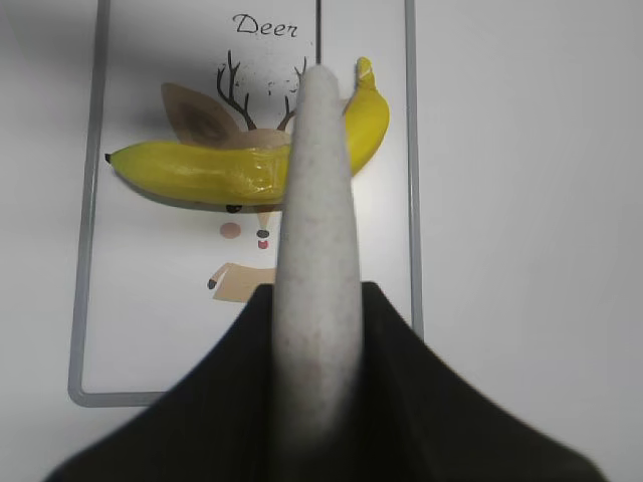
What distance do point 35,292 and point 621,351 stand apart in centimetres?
39.4

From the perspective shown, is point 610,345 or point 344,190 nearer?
point 344,190

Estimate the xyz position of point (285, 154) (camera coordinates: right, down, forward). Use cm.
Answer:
(-2.4, -4.3, 31.1)

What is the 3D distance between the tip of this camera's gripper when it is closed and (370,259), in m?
0.218

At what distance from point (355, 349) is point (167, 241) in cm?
25.3

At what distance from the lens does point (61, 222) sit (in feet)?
1.040

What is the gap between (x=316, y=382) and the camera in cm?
8.6

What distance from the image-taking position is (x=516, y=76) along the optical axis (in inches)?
14.71

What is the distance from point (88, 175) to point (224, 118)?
9.5cm

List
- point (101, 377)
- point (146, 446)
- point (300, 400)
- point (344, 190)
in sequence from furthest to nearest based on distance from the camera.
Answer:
point (101, 377) → point (344, 190) → point (300, 400) → point (146, 446)

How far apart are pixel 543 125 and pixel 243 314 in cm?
33.6

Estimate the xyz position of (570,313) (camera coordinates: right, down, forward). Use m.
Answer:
(0.174, 0.064, 0.350)

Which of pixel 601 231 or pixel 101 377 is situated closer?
pixel 101 377

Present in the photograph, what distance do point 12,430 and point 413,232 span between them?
279mm

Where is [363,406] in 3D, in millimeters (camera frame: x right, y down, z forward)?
(7, 33, 90)

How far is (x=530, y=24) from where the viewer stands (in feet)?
1.253

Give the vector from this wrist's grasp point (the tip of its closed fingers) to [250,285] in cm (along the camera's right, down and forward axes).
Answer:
(-4.7, 1.6, 20.2)

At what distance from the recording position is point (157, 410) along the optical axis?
7.1 cm

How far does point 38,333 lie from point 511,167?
0.336m

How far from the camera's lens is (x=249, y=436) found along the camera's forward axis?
7.0 cm

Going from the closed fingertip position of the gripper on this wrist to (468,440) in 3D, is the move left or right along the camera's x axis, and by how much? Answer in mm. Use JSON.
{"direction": "right", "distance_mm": 19}

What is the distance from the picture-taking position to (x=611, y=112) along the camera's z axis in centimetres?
37.9

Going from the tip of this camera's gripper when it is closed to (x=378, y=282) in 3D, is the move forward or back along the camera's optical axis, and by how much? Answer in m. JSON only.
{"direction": "forward", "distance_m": 0.214}

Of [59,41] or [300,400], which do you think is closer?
[300,400]

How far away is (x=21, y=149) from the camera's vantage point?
0.320m

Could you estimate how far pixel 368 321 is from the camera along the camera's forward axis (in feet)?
0.321

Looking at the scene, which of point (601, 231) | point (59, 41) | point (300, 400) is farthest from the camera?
point (601, 231)
